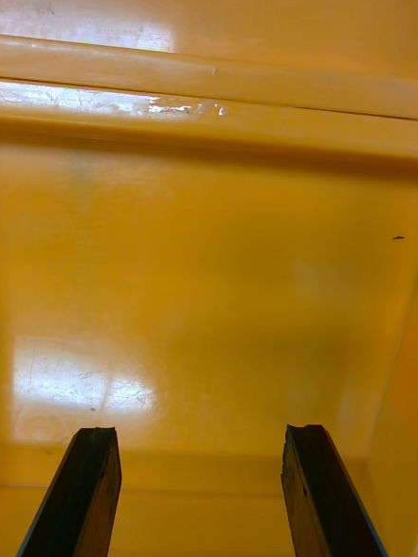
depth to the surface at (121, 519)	28.7 cm.
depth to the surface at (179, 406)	27.7 cm.
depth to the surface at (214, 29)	19.5 cm.
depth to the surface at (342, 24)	19.7 cm.
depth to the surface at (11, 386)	26.5 cm.
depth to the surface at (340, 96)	14.9 cm.
